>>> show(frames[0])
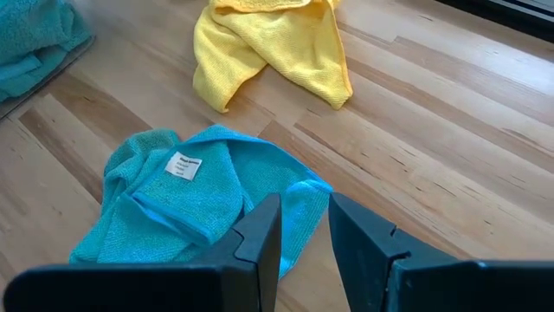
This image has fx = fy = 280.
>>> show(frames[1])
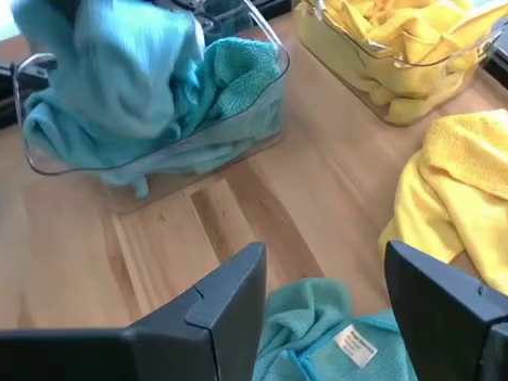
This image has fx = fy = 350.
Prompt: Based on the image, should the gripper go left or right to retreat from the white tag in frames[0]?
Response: Right.

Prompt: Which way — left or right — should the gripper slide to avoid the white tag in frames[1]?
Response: Left.

